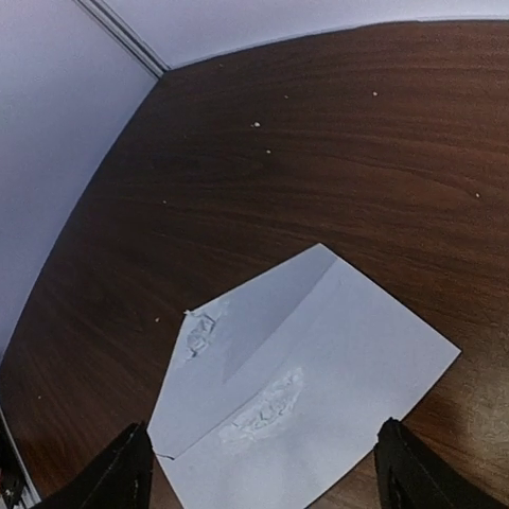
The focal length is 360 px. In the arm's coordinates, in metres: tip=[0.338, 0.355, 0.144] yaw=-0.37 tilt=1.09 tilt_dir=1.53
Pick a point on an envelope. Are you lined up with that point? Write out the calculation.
Envelope: pixel (290, 370)
Going straight down, the gripper lands at: (381, 445)
Gap right in the picture ≈ -0.057 m
Gap up in the picture ≈ 0.057 m
Picture right, in the arm's axes = (cos(yaw), sin(yaw)) = (cos(-0.37), sin(-0.37)) = (0.932, -0.362)
Picture up, in the arm's axes = (-sin(yaw), cos(yaw)) = (0.362, 0.932)
Move = gap right × picture right + gap up × picture up = -0.057 × (0.932, -0.362) + 0.057 × (0.362, 0.932) = (-0.032, 0.074) m
Goal = tip + move = (0.338, 0.355) + (-0.032, 0.074) = (0.306, 0.429) m
Length of the move = √((-0.032)² + 0.074²) = 0.081 m
Lined up (within 0.02 m)? 0.081 ≥ 0.02, so no
